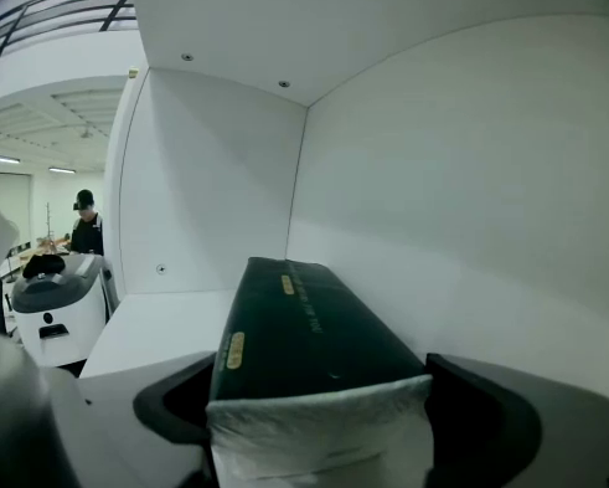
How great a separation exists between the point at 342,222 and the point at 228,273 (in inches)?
7.32

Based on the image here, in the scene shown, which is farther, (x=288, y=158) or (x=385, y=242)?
(x=288, y=158)

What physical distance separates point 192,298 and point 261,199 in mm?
177

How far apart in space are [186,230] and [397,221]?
0.825 feet

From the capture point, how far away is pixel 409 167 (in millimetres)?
122

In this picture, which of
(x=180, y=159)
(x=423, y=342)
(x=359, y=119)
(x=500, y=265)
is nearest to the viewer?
(x=500, y=265)

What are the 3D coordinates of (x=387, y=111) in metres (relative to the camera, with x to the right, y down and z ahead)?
(0.069, -0.119, 0.139)

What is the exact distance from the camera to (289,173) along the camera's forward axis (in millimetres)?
288

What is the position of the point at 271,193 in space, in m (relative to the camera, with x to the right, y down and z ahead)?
(-0.051, -0.076, 0.281)

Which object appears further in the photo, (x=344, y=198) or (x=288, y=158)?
(x=288, y=158)

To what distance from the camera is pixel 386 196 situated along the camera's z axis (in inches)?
5.54

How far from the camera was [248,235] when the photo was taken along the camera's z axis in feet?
0.909

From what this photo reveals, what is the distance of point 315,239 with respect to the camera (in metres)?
0.233

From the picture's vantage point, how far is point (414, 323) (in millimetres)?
110

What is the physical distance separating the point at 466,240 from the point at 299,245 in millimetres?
211

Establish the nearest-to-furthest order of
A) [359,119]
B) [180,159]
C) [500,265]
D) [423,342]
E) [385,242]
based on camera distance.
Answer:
[500,265] < [423,342] < [385,242] < [359,119] < [180,159]

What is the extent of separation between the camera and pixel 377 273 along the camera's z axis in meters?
0.145

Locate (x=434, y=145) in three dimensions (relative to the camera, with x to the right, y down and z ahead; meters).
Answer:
(0.086, -0.070, 0.104)

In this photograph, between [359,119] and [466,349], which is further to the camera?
[359,119]

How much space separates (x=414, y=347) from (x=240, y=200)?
26.7 cm

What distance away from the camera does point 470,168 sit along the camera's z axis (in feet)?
0.273

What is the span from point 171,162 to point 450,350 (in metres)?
0.340

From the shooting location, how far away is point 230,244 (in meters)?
0.267
